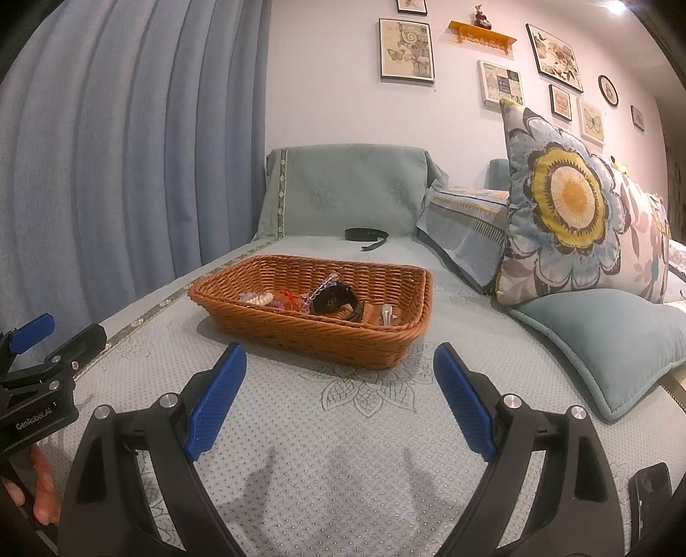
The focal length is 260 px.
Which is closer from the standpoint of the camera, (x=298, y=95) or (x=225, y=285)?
(x=225, y=285)

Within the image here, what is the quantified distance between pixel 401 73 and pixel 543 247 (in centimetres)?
131.5

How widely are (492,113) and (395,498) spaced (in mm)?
1701

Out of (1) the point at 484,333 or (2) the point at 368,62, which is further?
(2) the point at 368,62

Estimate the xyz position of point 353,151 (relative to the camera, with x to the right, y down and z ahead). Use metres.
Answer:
(0.051, -0.607, 1.154)

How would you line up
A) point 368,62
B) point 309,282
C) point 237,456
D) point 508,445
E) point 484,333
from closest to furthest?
point 508,445
point 237,456
point 484,333
point 309,282
point 368,62

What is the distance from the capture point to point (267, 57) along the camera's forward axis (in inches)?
42.78

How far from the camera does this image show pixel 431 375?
0.811ft

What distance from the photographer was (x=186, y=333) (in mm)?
317

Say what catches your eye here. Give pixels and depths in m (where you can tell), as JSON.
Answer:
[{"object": "sofa seat", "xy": [343, 429], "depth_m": 0.185}, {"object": "floral cushion", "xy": [570, 206]}, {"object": "black round-faced watch", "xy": [332, 300], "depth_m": 0.328}, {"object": "silvery clip", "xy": [387, 316], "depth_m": 0.325}, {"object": "black strap", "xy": [367, 235], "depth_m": 1.089}]

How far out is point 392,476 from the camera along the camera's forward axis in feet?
0.46

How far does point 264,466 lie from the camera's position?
146 mm

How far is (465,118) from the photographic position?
45.48 inches

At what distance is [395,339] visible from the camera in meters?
0.21

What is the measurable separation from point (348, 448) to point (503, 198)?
2.067ft

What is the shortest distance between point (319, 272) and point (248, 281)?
11.6 centimetres

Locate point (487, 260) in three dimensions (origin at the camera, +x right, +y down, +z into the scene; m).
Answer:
(0.309, -0.038, 0.502)

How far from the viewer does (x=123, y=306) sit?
1.575ft
